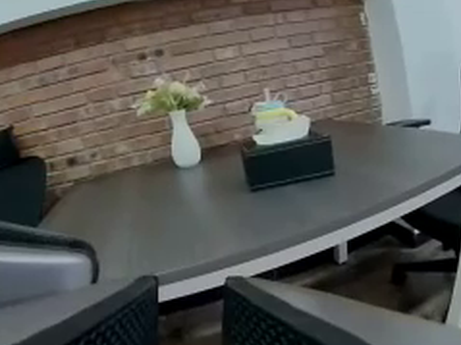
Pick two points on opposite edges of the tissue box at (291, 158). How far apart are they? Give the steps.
Physical size: about 21.3 cm
Edges: (243, 167), (332, 152)
Apparent size = sqrt((332 - 243)^2 + (167 - 152)^2) = 90 px
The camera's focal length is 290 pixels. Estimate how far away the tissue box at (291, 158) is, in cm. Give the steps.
Distance = focal length * physical size / apparent size = 290 * 21.3 / 90 = 68.6 cm
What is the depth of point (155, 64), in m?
1.17
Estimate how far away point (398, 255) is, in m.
1.25
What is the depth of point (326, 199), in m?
0.54
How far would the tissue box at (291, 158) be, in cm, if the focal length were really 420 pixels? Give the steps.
Distance = focal length * physical size / apparent size = 420 * 21.3 / 90 = 99.4 cm
